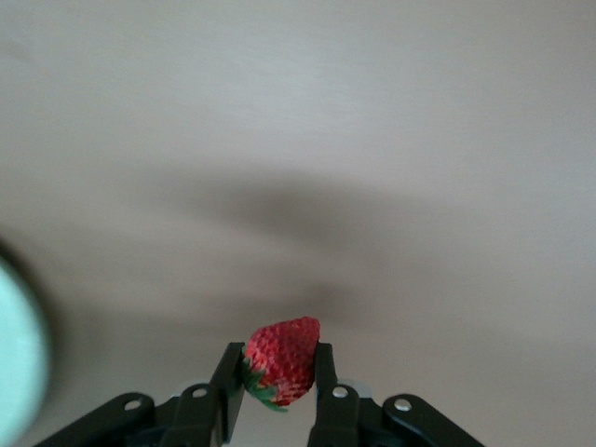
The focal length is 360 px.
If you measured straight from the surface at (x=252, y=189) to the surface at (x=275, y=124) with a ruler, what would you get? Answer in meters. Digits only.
0.045
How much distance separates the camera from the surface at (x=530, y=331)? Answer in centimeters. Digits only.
26.9
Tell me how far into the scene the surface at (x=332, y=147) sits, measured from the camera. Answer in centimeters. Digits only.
23.9
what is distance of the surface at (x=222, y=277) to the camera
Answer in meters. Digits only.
0.259
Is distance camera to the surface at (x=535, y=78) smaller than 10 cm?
no
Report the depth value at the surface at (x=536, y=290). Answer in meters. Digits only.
0.262
